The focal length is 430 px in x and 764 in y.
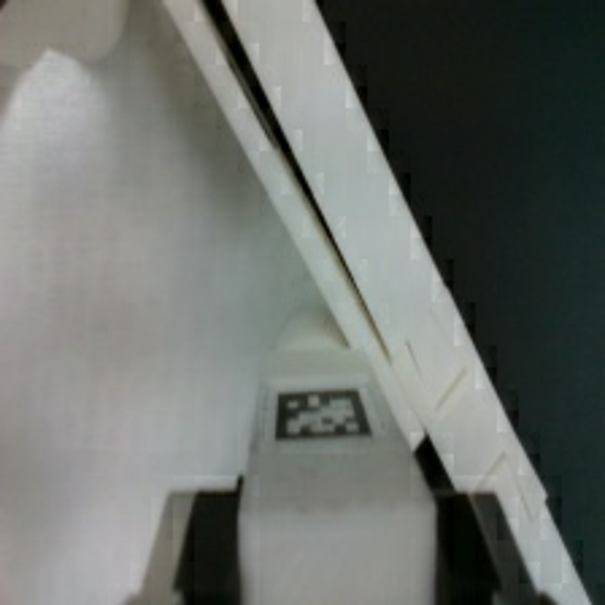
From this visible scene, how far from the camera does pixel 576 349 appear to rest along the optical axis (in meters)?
0.16

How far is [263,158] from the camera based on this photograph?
0.405 ft

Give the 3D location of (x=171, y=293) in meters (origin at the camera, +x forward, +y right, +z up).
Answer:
(0.156, -0.050, 0.001)

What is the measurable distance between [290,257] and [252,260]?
0.045 ft

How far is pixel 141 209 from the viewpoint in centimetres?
15.3

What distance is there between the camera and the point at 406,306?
0.13 meters

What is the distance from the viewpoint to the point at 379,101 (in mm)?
149

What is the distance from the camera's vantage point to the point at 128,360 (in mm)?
159

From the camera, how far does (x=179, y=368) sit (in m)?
0.16

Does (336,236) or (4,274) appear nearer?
(336,236)

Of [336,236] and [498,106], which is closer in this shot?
[336,236]

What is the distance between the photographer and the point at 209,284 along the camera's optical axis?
0.15 metres

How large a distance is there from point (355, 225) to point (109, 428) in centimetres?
10.5

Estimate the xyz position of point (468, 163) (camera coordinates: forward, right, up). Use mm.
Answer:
(151, 57, 27)

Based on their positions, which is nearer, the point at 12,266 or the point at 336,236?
the point at 336,236

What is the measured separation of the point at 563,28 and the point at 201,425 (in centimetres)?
15.1

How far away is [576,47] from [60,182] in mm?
182

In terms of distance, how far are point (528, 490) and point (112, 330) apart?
0.474ft

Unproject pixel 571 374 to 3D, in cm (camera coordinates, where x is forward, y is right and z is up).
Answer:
(15.7, 9.7, -1.6)

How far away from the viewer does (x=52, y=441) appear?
163mm

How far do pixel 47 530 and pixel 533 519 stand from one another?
17.5 cm
